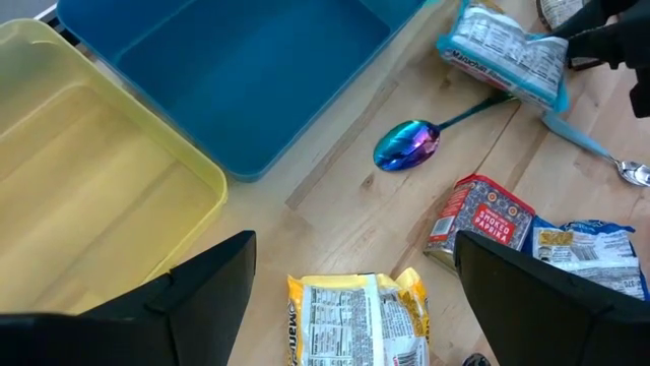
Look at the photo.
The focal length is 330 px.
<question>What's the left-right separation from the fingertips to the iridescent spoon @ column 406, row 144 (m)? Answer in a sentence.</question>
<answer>The left/right gap between the gripper fingers and the iridescent spoon @ column 406, row 144 measures 0.064 m to the right.</answer>
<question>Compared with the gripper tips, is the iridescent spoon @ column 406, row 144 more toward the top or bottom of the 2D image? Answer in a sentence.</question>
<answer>The iridescent spoon @ column 406, row 144 is closer to the top edge than the gripper tips.</answer>
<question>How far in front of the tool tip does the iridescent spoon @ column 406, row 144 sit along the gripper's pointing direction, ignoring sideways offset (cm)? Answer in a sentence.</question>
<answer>Ignoring sideways offset, the iridescent spoon @ column 406, row 144 is ahead of the fingertips along the gripper's pointing direction by 21.1 cm.</answer>
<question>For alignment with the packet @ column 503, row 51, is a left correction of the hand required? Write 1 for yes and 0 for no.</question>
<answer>0</answer>
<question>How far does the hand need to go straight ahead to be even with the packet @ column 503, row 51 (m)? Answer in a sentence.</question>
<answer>The axial distance from the jaws to the packet @ column 503, row 51 is 0.250 m.</answer>
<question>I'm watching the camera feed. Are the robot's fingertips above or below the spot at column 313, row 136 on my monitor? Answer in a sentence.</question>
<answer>The robot's fingertips appear below the spot at column 313, row 136 in the frame.</answer>
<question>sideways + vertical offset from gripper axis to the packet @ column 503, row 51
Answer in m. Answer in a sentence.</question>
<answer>Aligning the claw with the packet @ column 503, row 51 in the tool frame takes 0.161 m to the right and 0.071 m up.</answer>
